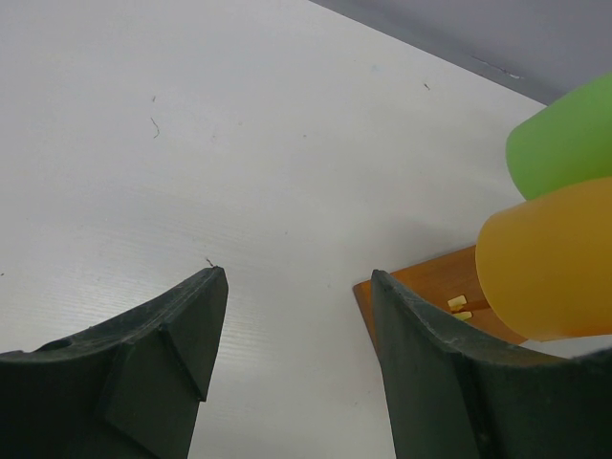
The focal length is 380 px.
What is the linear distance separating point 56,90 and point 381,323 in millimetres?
388

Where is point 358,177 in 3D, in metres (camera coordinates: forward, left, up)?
(0.437, -0.056, 0.065)

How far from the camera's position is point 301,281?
37.2 cm

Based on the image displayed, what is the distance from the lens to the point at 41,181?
32.1 cm

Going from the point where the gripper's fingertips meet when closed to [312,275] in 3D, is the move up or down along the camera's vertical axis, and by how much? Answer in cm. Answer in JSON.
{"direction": "down", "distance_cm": 2.7}

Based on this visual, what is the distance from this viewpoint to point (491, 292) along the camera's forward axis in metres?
0.21

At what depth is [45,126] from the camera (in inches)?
13.31

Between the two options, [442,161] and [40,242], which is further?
[442,161]

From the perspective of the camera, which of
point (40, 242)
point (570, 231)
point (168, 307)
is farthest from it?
point (40, 242)

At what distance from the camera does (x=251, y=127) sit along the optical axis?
41.2 cm

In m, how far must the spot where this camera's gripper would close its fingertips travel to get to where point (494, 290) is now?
0.12

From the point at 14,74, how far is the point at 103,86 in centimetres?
7.3

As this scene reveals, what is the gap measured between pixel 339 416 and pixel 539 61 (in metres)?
0.60

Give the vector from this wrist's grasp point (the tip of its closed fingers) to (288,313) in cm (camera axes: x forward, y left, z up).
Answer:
(20.8, 1.6, -6.0)

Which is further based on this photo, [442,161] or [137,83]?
[442,161]

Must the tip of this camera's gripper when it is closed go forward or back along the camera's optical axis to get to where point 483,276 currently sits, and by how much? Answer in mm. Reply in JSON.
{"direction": "forward", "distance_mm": 64}

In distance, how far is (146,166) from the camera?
1.173ft

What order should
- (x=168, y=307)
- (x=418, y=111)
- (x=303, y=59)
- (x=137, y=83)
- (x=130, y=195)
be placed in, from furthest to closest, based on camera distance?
(x=418, y=111) → (x=303, y=59) → (x=137, y=83) → (x=130, y=195) → (x=168, y=307)

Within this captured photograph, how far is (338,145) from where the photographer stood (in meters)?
0.44

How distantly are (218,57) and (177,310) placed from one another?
406mm

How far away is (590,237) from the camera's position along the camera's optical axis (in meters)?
0.17

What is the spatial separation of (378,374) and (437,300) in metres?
0.10

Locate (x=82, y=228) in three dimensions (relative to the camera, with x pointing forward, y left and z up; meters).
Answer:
(0.320, 0.196, 0.004)

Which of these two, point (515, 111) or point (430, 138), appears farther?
point (515, 111)

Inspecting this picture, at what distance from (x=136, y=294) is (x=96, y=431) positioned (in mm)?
277

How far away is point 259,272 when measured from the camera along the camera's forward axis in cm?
36.1

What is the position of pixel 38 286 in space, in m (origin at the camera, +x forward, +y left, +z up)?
(0.295, 0.217, -0.042)
